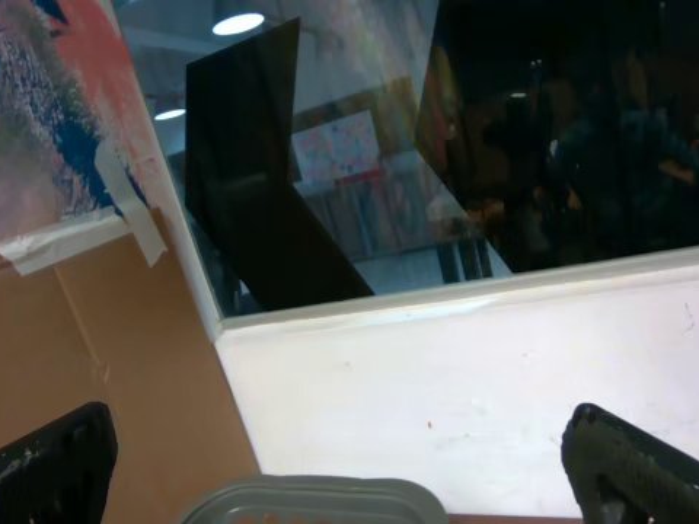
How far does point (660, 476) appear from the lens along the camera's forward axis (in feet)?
0.221

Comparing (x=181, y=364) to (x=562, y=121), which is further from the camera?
(x=181, y=364)

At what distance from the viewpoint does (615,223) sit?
2.039 ft

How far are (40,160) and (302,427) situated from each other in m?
0.573

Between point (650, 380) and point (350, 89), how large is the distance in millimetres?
562

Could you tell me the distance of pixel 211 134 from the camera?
30.00 inches

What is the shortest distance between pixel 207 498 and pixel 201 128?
1.791ft

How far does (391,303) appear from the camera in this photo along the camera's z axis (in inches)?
28.42

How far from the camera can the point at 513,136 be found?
0.626m

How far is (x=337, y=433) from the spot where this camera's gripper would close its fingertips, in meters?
0.758

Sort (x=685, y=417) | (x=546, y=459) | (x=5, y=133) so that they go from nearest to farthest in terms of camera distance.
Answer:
(x=5, y=133) → (x=685, y=417) → (x=546, y=459)

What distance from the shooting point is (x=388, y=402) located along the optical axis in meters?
0.758

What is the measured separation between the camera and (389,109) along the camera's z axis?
2.179 ft

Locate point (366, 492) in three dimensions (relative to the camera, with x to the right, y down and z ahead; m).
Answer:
(0.017, 0.236, 0.482)

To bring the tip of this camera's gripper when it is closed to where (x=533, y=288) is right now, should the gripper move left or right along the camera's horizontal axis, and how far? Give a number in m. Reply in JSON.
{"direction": "right", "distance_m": 0.249}

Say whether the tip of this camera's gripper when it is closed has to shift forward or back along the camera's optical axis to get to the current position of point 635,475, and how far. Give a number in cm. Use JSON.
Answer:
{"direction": "back", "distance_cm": 2.2}

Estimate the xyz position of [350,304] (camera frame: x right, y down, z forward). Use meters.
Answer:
(0.000, 0.068, 0.752)

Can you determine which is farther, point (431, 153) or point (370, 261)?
point (370, 261)

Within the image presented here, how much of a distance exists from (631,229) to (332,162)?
0.414 metres

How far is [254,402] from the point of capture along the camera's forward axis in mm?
845

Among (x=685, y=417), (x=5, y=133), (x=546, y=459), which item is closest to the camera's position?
(x=5, y=133)

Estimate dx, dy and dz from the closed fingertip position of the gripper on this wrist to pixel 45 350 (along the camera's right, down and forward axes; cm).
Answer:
(-35.4, 7.0, 44.7)

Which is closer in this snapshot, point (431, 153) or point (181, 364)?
point (431, 153)

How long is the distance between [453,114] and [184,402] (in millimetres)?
585

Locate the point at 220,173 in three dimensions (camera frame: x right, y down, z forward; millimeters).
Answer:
(-214, -146, 779)

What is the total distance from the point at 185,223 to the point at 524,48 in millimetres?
582

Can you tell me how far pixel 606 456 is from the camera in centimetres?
8.0
